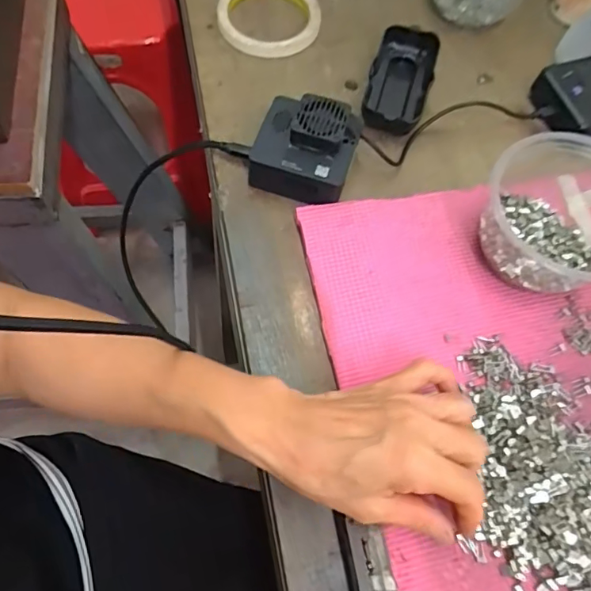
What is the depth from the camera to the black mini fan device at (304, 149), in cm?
39.6
